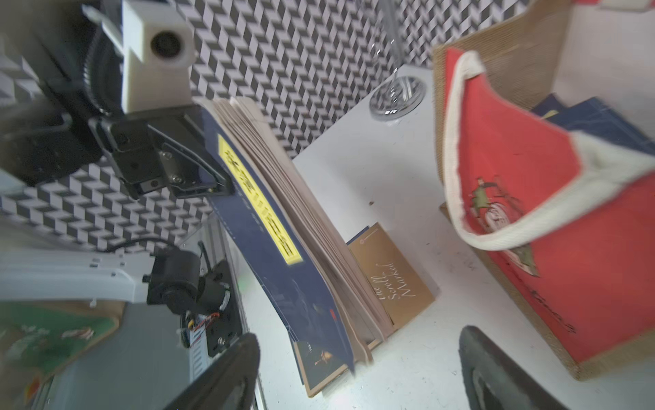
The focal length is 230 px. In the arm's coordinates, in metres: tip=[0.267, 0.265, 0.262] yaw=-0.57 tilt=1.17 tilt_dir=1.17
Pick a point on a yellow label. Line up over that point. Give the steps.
Yellow label: pixel (276, 229)
Going straight down, the gripper lands at: (415, 389)
Offset right in the picture ≈ -0.051 m
Offset up in the picture ≈ 0.070 m
Picture right, in the arm's axes = (cos(yaw), sin(yaw)) = (cos(-0.57), sin(-0.57)) = (0.842, -0.540)
Picture up, in the arm's axes = (-sin(yaw), cos(yaw)) = (0.540, 0.842)
Move = offset right × picture right + offset up × picture up = -0.051 × (0.842, -0.540) + 0.070 × (0.540, 0.842) = (-0.005, 0.086) m
Goal = tip + move = (0.267, 0.265) + (-0.005, 0.086) = (0.262, 0.351) m
Distance to move = √((-0.005)² + 0.086²) = 0.086 m
Already lined up (within 0.02 m)? 0.086 ≥ 0.02, so no
